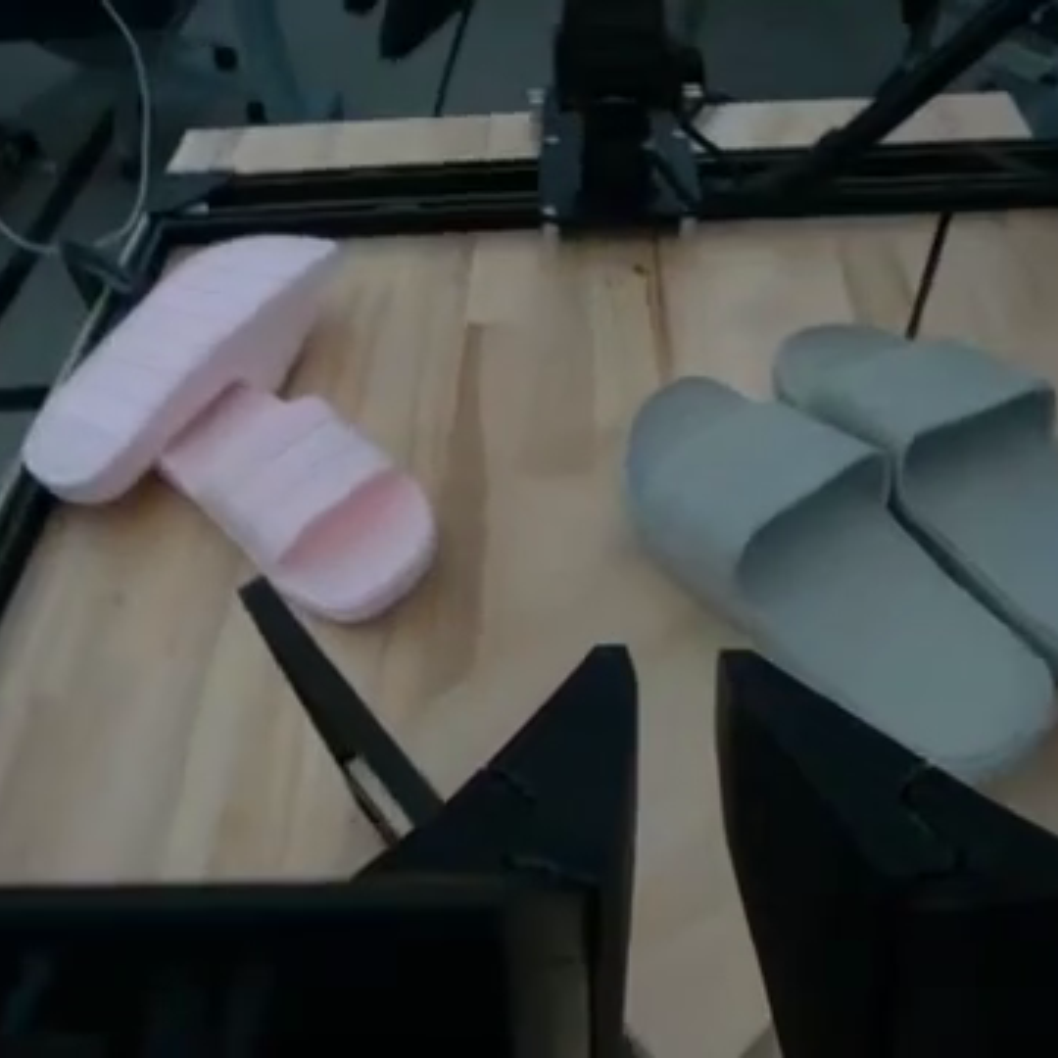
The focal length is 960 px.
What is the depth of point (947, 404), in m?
0.47
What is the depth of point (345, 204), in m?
0.78
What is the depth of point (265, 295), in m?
0.62
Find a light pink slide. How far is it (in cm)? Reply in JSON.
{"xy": [163, 398], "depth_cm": 57.2}
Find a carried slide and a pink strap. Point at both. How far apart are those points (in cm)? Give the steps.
Carried slide: at (1012, 512), depth ≈ 46.3 cm
Pink strap: at (268, 459), depth ≈ 54.1 cm
Gap in the image plane ≈ 39.0 cm
Depth gap = 54.1 − 46.3 = 7.8 cm
Straight-line distance = √(gap in the image plane² + depth gap²) = √(39.0² + 7.8²) = 39.8 cm
